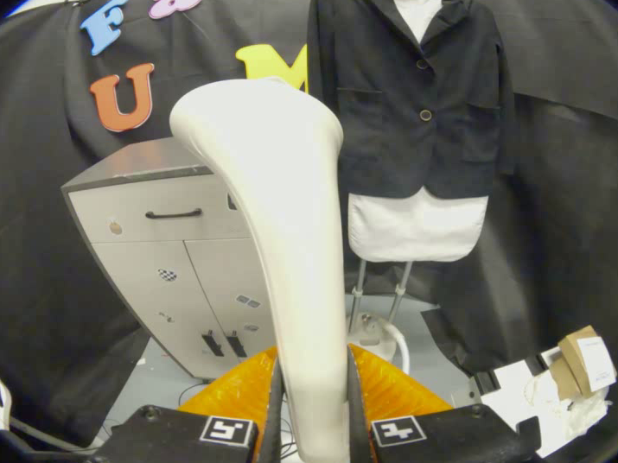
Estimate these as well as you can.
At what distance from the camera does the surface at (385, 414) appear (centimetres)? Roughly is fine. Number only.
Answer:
7
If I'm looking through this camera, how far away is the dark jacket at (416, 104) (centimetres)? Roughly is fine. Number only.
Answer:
45
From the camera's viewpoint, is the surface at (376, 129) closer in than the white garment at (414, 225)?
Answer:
Yes.
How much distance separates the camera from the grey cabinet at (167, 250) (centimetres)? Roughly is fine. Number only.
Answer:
49
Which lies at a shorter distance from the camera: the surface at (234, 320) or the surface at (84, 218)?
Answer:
surface at (84, 218)
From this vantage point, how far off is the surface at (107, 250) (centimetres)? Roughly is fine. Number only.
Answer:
47
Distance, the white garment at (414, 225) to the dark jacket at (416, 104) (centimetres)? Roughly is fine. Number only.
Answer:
29
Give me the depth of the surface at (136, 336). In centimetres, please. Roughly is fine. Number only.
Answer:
111
